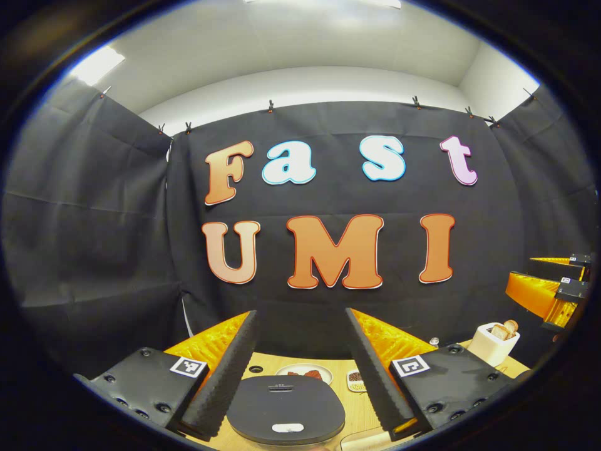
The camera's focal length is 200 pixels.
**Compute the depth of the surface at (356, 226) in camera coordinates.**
It's 71.2 centimeters away.

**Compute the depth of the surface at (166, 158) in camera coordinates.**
It's 97.4 centimeters away.

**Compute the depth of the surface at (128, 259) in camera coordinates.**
It's 62.2 centimeters away.

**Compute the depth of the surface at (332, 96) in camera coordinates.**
It's 105.4 centimeters away.

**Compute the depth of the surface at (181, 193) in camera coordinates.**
It's 96.1 centimeters away.

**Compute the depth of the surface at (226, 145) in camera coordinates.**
It's 94.1 centimeters away.

